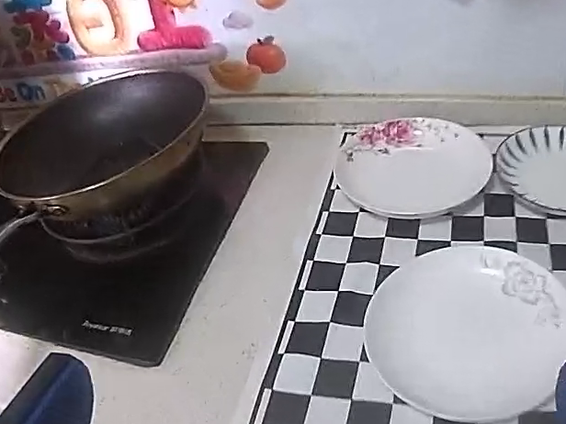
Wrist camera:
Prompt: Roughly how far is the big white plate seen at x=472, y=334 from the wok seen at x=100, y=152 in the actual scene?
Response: 56.6 centimeters.

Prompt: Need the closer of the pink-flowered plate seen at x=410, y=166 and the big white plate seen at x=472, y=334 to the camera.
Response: The big white plate.

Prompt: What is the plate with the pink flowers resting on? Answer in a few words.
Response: A black-and-white checkered mat

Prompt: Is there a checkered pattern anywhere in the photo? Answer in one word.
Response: Yes

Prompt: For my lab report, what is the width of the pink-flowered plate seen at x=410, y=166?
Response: 21.7 centimeters.

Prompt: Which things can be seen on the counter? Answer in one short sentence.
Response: There is a wok, a black cooktop, a checkered mat and three plates.

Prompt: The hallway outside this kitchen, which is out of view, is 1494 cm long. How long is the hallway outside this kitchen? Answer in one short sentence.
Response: The hallway is 1494 cm long.

